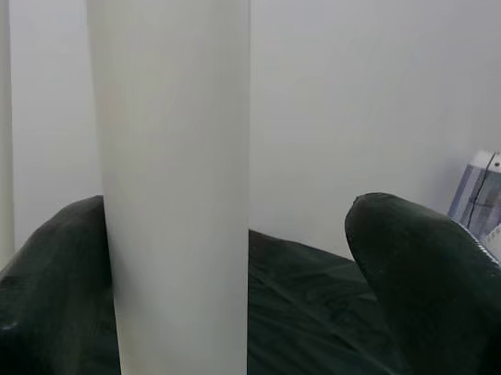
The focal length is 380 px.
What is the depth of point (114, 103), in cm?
7.4
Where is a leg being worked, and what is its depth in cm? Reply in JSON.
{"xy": [173, 188], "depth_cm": 7.4}
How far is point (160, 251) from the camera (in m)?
0.076
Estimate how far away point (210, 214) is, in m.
0.078
